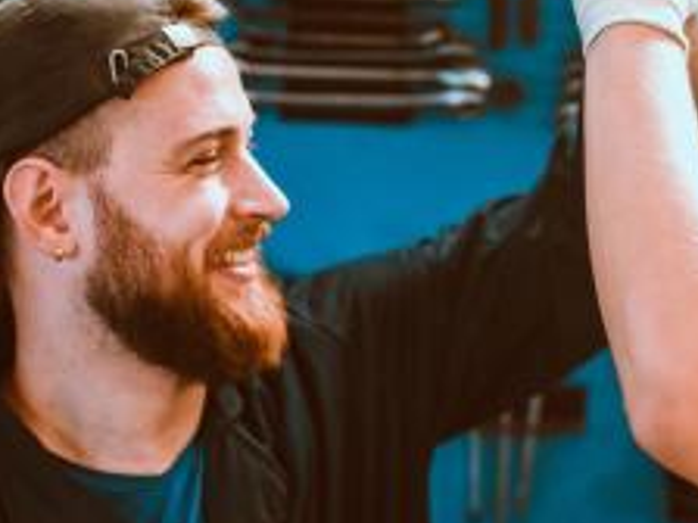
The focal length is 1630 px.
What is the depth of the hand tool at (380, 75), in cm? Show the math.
Opposite edges: (241, 65), (490, 80)
True size across the line of sight ≈ 31.2 cm
Size in the image = √((490 - 241)² + (80 - 65)²) = 249 px
Depth = focal length × true size / size in the image = 1630 × 31.2 / 249 = 204.2 cm
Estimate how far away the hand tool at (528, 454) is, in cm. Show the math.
Opposite edges: (535, 394), (519, 514)
True size across the line of sight ≈ 16.1 cm
Size in the image = √((535 - 519)² + (514 - 394)²) = 121 px
Depth = focal length × true size / size in the image = 1630 × 16.1 / 121 = 216.9 cm
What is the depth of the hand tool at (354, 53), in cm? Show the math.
Opposite edges: (234, 48), (476, 53)
True size across the line of sight ≈ 30.1 cm
Size in the image = √((476 - 234)² + (53 - 48)²) = 242 px
Depth = focal length × true size / size in the image = 1630 × 30.1 / 242 = 202.7 cm
